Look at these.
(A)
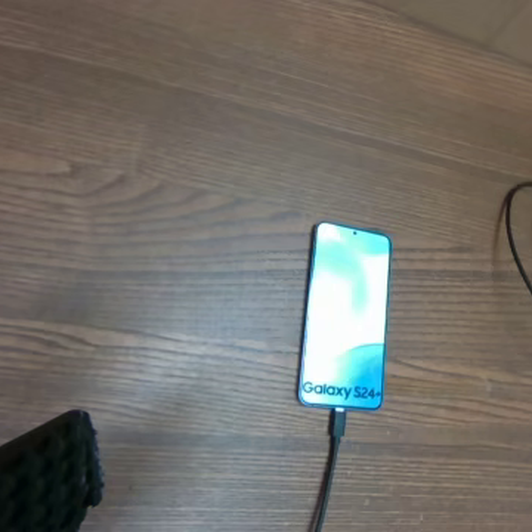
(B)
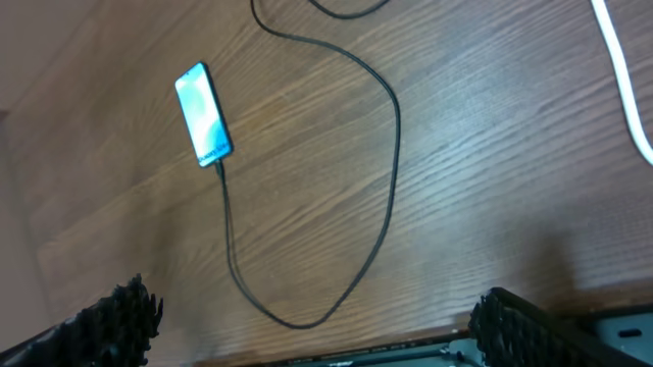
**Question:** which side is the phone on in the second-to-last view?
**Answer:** right

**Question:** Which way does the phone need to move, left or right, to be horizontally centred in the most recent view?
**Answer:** right

